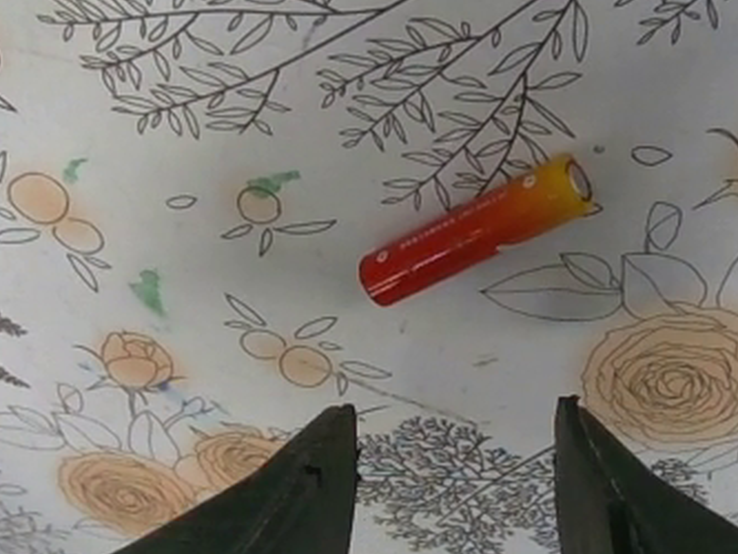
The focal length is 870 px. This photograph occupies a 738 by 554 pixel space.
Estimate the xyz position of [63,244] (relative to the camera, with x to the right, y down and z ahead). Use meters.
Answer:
(-0.059, -0.006, 0.178)

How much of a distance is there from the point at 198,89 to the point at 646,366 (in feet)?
0.319

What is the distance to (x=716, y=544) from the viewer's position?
84 mm

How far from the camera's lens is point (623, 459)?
11.5 cm

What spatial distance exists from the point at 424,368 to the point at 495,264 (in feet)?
0.107

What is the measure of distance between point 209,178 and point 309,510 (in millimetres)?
75

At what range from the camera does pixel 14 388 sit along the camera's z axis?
21.3 cm

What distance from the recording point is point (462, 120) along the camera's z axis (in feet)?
0.460

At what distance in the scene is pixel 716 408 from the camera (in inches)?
6.71

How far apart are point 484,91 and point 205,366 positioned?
9.3 centimetres

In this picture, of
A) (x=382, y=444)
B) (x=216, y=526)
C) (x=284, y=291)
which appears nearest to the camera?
(x=216, y=526)

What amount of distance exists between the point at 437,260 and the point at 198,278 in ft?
0.171

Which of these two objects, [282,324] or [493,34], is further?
[282,324]

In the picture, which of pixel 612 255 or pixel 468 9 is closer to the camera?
pixel 468 9

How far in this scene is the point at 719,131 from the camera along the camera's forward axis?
0.131 metres

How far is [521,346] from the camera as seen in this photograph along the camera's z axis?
0.170 meters

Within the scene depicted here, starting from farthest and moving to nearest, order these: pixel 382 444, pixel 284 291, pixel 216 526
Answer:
pixel 382 444 → pixel 284 291 → pixel 216 526

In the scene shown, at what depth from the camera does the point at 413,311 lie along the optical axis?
170 mm

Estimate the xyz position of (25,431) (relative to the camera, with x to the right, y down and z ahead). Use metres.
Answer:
(-0.085, 0.039, 0.224)

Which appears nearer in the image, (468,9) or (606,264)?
(468,9)

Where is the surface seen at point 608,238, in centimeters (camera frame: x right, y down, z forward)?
(4.2, -0.7, 14.9)

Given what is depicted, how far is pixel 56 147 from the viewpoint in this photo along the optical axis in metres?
0.162

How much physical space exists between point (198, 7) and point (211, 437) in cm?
10.8
